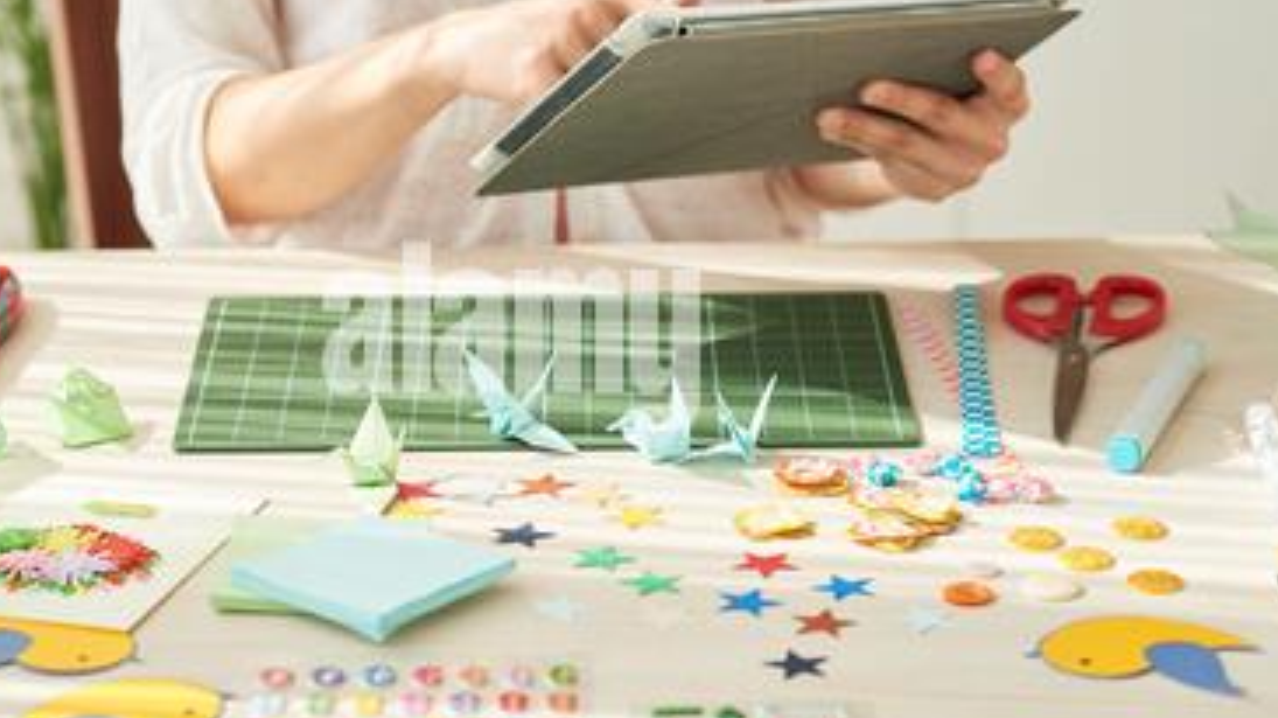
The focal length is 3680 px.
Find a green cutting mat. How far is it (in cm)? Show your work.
Position in the image: (589, 387)
Endpoints: (197, 373), (898, 359)
Apparent size = sqrt((898 - 197)**2 + (373 - 359)**2) = 701 px
Actual size ~ 29.8 cm
Distance = focal length * actual size / apparent size = 3680 * 29.8 / 701 = 156.4 cm
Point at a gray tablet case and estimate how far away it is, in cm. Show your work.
Position in the image: (751, 85)
Endpoints: (477, 162), (1066, 1)
Apparent size = sqrt((1066 - 477)**2 + (162 - 1)**2) = 611 px
Actual size ~ 25.4 cm
Distance = focal length * actual size / apparent size = 3680 * 25.4 / 611 = 153.0 cm
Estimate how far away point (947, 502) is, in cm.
141.0
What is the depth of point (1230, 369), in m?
1.540
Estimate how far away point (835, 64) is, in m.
1.533
